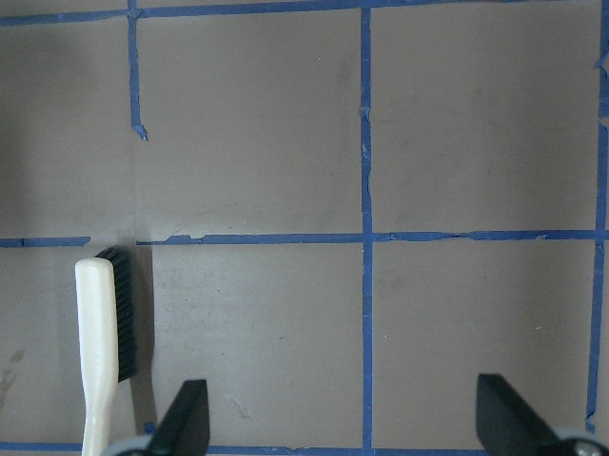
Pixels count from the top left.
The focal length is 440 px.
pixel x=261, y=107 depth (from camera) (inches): 18.0
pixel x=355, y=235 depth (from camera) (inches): 18.3
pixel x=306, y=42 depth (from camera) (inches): 17.6
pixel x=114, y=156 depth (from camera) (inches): 18.6
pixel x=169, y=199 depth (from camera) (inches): 18.6
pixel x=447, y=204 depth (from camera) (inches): 18.0
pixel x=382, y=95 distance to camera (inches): 17.7
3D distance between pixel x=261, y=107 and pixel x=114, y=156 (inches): 6.5
